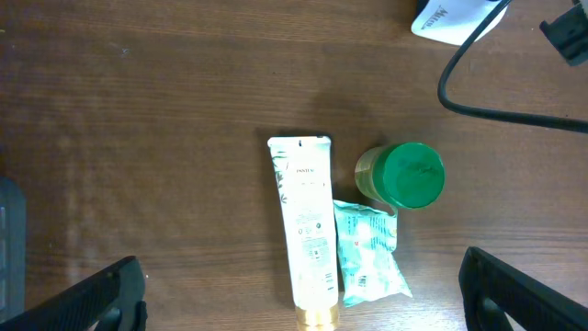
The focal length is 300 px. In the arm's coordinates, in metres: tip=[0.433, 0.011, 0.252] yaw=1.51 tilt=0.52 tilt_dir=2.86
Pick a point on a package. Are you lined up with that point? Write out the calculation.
Package: pixel (374, 280)
Spot straight below the gripper: (266, 205)
Gap right in the picture ~ 0.122 m
Gap up in the picture ~ -0.084 m
Picture right, in the arm's axes = (cos(yaw), sin(yaw)) = (cos(1.51), sin(1.51)) = (0.061, 0.998)
Picture up, in the arm's axes = (-sin(yaw), cos(yaw)) = (-0.998, 0.061)
Move = gap right * picture right + gap up * picture up = 0.122 * (0.061, 0.998) + (-0.084) * (-0.998, 0.061) = (0.091, 0.117) m
Target = tip + move = (0.433, 0.011) + (0.091, 0.117) = (0.524, 0.128) m
Length of the move = sqrt(0.091**2 + 0.117**2) = 0.148 m
Lined up (within 0.02 m)? 0.148 >= 0.02, so no
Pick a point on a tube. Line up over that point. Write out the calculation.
Tube: pixel (300, 153)
Spot straight below the gripper: (266, 205)
Gap right in the picture ~ 0.036 m
Gap up in the picture ~ 0.061 m
Picture right, in the arm's axes = (cos(yaw), sin(yaw)) = (cos(1.51), sin(1.51)) = (0.061, 0.998)
Picture up, in the arm's axes = (-sin(yaw), cos(yaw)) = (-0.998, 0.061)
Move = gap right * picture right + gap up * picture up = 0.036 * (0.061, 0.998) + 0.061 * (-0.998, 0.061) = (-0.059, 0.040) m
Target = tip + move = (0.433, 0.011) + (-0.059, 0.040) = (0.374, 0.051) m
Length of the move = sqrt((-0.059)**2 + 0.040**2) = 0.071 m
Lined up before the move (within 0.02 m)? 0.071 >= 0.02, so no
